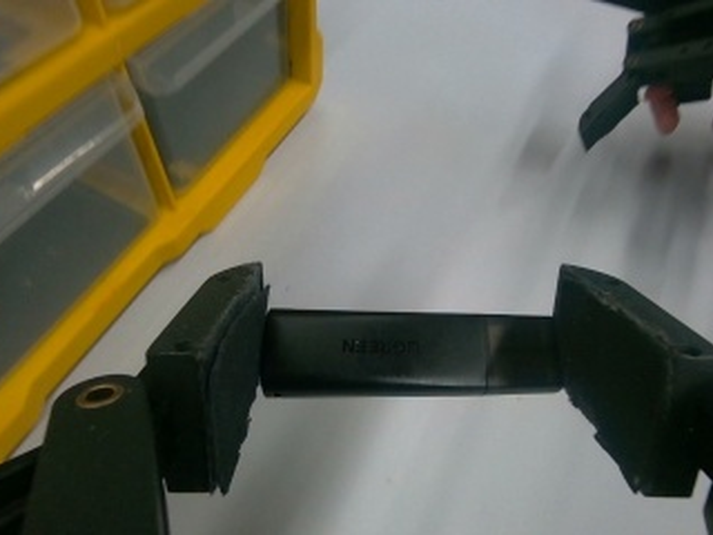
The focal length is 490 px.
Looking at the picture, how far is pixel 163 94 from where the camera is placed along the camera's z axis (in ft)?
0.616

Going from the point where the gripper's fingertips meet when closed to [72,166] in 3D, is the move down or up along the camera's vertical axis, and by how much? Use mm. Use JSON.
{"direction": "up", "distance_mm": 42}

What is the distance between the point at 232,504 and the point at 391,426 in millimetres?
74

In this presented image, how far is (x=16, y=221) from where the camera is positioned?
151 mm

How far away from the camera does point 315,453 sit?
0.211 m

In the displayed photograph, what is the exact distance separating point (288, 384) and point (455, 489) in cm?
15.1

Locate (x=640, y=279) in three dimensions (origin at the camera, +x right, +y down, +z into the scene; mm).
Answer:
(163, 7, 273)

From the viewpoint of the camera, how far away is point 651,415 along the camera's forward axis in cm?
6.7

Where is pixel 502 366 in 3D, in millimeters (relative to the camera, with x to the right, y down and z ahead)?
(26, 18, 86)

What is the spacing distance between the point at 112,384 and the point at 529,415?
0.205 m

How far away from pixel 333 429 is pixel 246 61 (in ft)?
0.615

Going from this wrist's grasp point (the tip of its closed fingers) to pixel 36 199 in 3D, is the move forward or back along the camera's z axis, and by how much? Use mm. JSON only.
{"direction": "forward", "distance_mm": 42}

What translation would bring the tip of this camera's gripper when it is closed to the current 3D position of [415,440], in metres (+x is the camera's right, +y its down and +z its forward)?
(0.014, 0.070, 0.104)

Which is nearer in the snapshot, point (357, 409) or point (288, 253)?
point (357, 409)

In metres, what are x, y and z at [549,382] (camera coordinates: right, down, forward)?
(0.035, 0.021, 0.087)

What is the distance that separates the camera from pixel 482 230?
0.932 feet

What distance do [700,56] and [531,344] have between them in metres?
0.236

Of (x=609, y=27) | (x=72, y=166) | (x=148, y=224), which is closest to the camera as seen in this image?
(x=72, y=166)

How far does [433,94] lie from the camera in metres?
0.347

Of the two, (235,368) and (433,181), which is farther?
(433,181)

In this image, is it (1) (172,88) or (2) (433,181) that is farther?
(2) (433,181)

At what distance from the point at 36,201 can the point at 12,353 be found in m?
0.072

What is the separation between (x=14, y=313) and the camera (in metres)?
0.182

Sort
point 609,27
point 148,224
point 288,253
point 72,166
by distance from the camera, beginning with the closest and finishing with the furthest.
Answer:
1. point 72,166
2. point 148,224
3. point 288,253
4. point 609,27

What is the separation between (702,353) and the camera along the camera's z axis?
0.064m

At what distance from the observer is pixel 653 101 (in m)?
0.275

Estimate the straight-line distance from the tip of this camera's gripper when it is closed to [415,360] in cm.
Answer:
2.9
